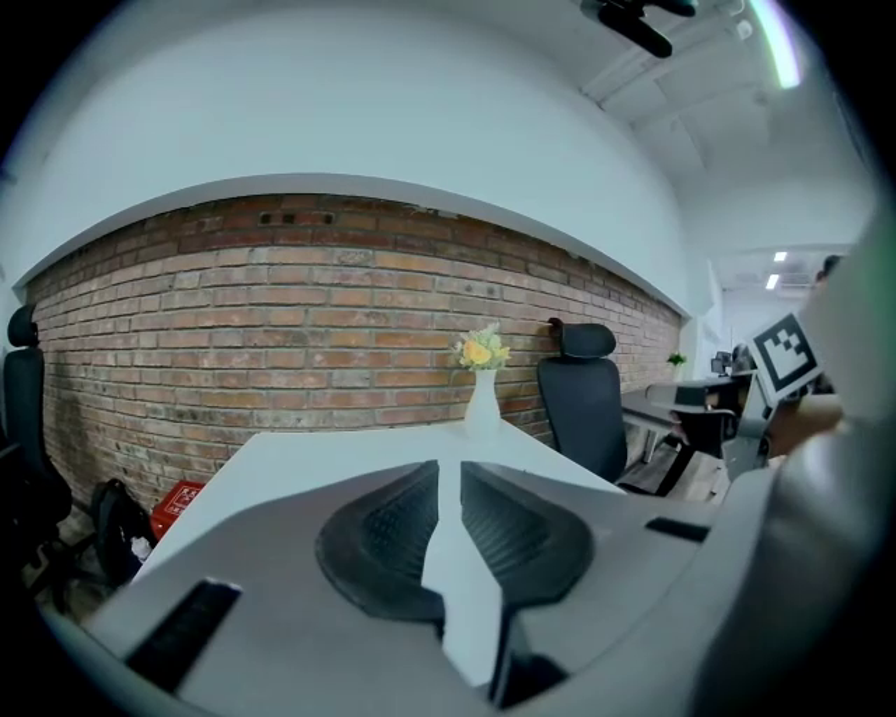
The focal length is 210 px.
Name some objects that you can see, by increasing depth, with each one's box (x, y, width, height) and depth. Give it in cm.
1. yellow flower bouquet: [454, 322, 56, 49], 50.7 cm
2. white vase: [465, 370, 36, 70], 57.7 cm
3. black office chair: [538, 318, 89, 165], 71.4 cm

